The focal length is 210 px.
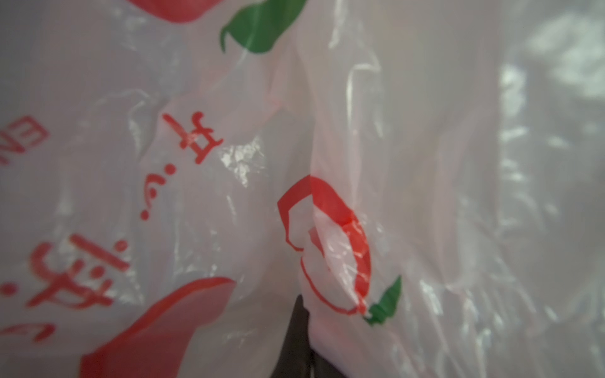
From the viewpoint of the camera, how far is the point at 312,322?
0.070 metres

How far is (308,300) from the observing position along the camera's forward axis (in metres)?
0.079

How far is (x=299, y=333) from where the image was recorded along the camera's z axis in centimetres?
6.6

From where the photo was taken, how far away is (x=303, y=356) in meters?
0.059
